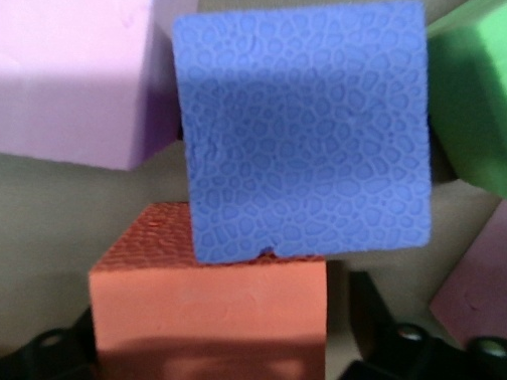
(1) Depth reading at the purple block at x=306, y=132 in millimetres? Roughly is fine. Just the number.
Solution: 89
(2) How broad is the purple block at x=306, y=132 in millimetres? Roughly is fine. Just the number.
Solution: 56
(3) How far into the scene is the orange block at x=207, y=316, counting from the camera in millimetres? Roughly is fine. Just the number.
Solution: 97
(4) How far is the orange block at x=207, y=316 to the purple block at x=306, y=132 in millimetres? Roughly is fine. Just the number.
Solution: 52
